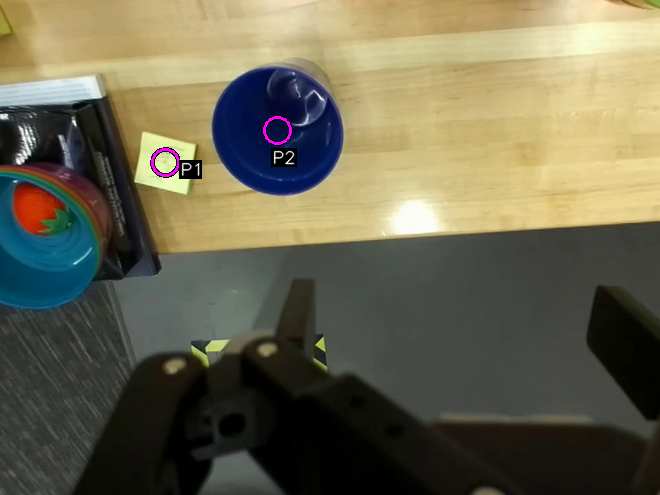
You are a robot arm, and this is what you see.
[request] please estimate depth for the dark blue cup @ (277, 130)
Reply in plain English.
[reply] Approximately 45.5 cm.
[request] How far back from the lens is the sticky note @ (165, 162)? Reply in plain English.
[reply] 49.3 cm from the camera.
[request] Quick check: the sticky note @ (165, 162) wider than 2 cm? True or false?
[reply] true
